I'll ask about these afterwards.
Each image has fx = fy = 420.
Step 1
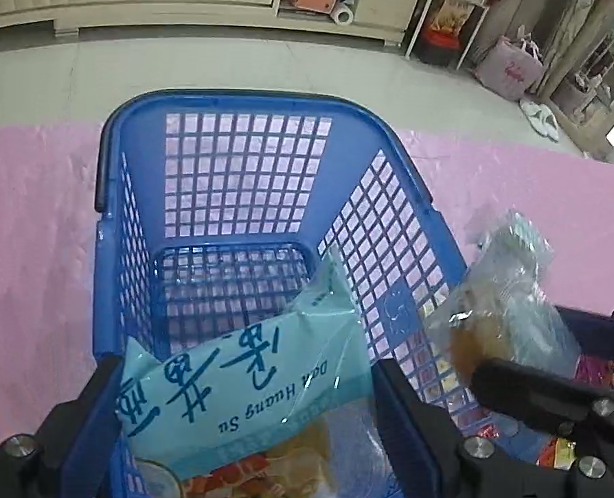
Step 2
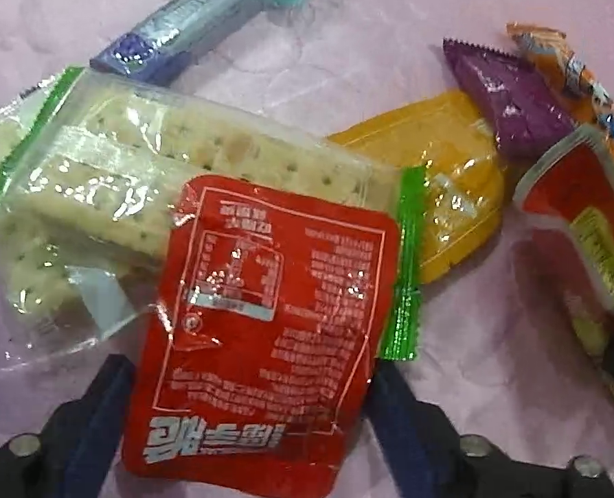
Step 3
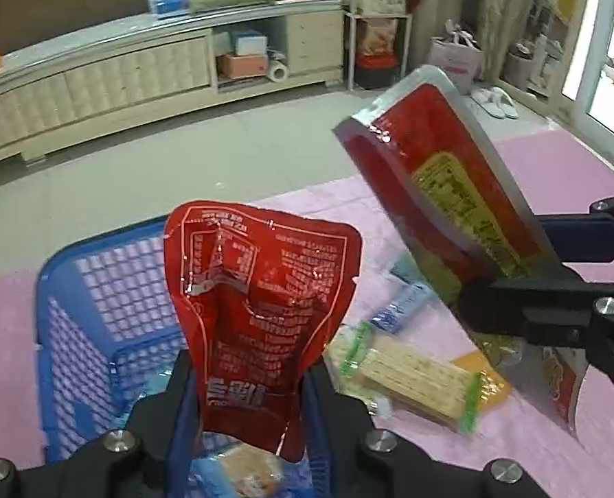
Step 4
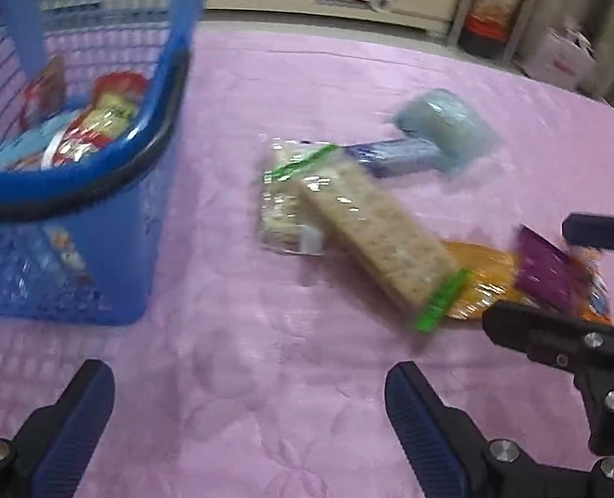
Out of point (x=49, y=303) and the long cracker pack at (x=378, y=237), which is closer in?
Of point (x=49, y=303) and the long cracker pack at (x=378, y=237), nearest the camera position is point (x=49, y=303).
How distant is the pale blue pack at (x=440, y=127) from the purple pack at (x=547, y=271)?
The distance of the purple pack at (x=547, y=271) from the pale blue pack at (x=440, y=127) is about 0.138 meters.
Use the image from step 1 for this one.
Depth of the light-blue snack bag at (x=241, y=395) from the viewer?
The z-distance from the camera to the light-blue snack bag at (x=241, y=395) is 0.097 meters.
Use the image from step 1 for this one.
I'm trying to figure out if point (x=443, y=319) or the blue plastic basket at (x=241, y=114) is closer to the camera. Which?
Looking at point (x=443, y=319) and the blue plastic basket at (x=241, y=114), what sits nearer the lens is point (x=443, y=319).
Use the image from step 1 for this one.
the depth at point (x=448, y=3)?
The distance from the camera to point (x=448, y=3) is 1.440 meters.
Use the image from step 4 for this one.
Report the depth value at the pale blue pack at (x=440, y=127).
The z-distance from the camera to the pale blue pack at (x=440, y=127) is 0.315 meters.
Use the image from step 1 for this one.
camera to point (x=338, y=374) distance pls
The estimated depth of point (x=338, y=374) from the camera is 0.105 meters.
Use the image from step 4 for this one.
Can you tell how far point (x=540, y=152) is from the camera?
Looking through the camera, point (x=540, y=152) is about 0.376 meters away.
